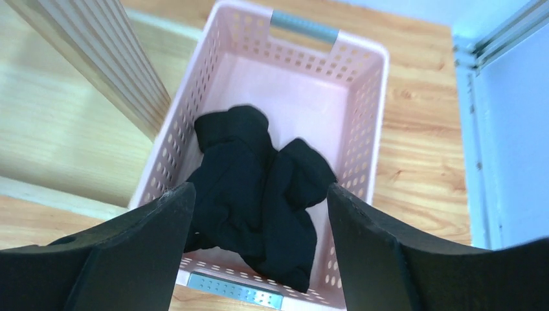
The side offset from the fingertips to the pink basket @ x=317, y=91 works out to 7 centimetres right.
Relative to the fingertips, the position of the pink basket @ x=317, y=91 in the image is higher.
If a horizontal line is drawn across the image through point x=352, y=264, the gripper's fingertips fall above it.
